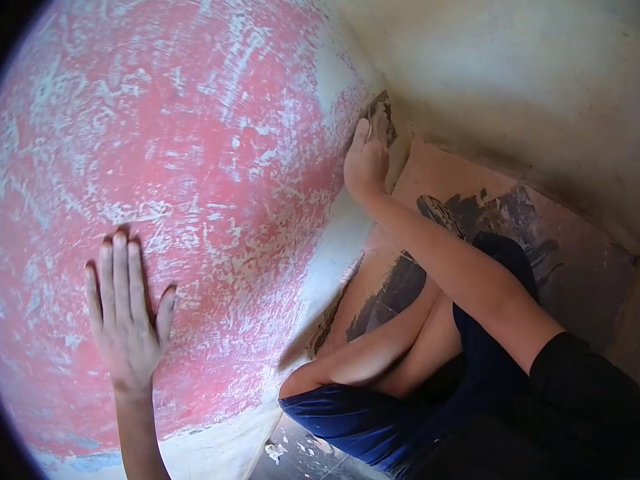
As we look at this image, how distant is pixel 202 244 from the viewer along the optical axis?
0.921 feet

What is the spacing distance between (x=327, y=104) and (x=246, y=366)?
49.3 centimetres

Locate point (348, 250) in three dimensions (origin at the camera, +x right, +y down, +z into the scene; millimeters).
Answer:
(64, 25, 569)

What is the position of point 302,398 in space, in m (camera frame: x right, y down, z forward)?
(-0.048, 0.336, 0.460)

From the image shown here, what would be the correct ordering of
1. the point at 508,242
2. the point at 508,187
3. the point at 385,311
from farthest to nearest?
1. the point at 385,311
2. the point at 508,187
3. the point at 508,242

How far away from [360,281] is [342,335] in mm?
160

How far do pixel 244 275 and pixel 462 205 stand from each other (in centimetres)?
48.8

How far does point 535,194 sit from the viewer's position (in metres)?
0.409

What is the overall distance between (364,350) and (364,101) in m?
0.481

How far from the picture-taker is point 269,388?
0.562m

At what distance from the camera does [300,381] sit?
49.5 centimetres

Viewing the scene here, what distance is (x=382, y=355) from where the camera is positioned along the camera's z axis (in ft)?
1.567

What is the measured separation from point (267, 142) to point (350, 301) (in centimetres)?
47.0

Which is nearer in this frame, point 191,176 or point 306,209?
point 191,176

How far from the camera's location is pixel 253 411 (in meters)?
0.547

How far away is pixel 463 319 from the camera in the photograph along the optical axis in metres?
0.361

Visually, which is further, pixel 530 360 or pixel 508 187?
pixel 508 187

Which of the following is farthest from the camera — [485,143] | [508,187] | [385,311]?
[385,311]

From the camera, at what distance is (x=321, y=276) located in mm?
530

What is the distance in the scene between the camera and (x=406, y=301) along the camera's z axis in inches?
22.48

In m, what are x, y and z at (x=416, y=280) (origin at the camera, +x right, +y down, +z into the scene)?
(0.227, 0.097, 0.561)

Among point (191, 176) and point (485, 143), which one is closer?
point (191, 176)

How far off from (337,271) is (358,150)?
29.7 centimetres
